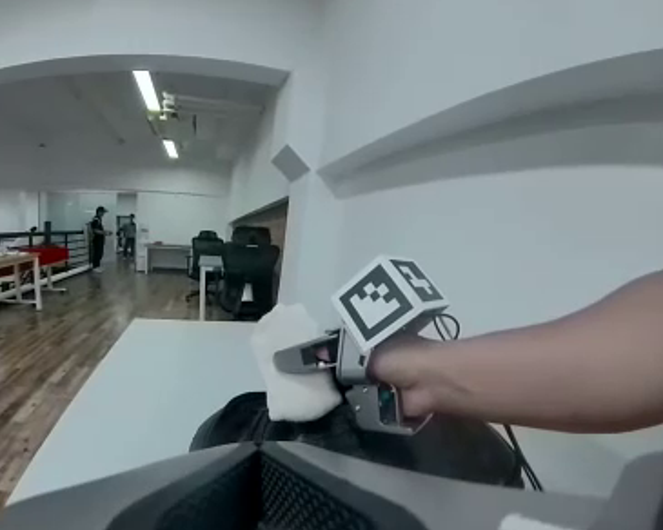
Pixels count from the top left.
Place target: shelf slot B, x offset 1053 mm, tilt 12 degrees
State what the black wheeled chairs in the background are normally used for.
They are normally used for sitting at a desk.

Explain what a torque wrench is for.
A torque wrench tightens a bolt or nut to a specific amount of torque.

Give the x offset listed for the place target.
The x offset is 1053 mm.

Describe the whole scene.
An arm reaches in from the right with a gray gripper, topped by a cube with black and white markers, holding a soft white object over a dark item on a white table. Behind it is an office-like room with a wooden floor, black chairs, desks and two people standing in the distance.

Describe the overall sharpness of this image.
Slightly soft and blurry.

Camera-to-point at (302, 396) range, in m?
Around 0.30 metres.

